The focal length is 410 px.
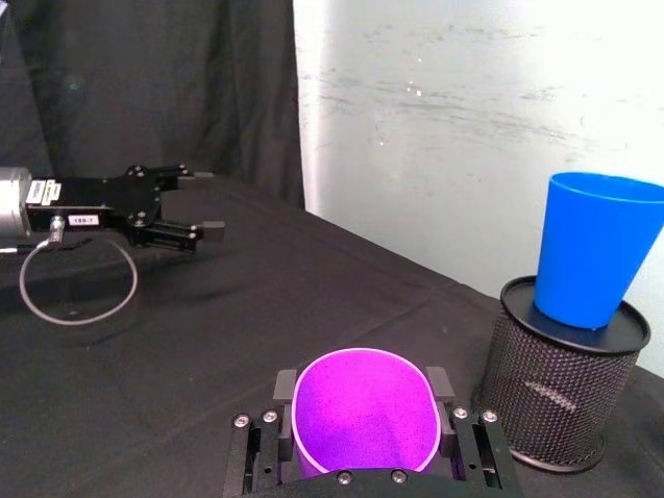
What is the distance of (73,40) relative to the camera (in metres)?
0.70

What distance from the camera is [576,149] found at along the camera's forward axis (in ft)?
2.03

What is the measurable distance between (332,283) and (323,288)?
1.3cm

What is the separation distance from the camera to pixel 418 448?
0.15 metres

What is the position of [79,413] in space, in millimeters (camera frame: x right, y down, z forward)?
(-177, 116, 285)

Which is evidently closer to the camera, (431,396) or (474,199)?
(431,396)

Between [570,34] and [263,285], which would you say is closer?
[263,285]

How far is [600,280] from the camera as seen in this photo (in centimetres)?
22.2

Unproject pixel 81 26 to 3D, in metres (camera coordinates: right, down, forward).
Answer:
(-0.432, -0.384, 0.702)

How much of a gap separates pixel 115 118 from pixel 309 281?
1.854 feet

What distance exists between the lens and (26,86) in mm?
684

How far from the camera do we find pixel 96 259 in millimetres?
490

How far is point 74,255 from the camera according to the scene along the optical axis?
49.5 centimetres

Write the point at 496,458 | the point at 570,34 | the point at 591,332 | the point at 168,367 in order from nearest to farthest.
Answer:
the point at 496,458 → the point at 591,332 → the point at 168,367 → the point at 570,34

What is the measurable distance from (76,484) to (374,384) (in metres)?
0.20

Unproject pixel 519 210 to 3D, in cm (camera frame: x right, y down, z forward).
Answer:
(32.5, -6.6, 70.9)

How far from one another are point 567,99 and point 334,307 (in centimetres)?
49.0

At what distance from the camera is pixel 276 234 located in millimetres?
594

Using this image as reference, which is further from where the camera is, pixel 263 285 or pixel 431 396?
pixel 263 285

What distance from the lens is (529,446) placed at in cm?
26.0

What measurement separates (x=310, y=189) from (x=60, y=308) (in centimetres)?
78.5

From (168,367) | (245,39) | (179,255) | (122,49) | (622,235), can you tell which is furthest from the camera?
(245,39)

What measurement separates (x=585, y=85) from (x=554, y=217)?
485 mm
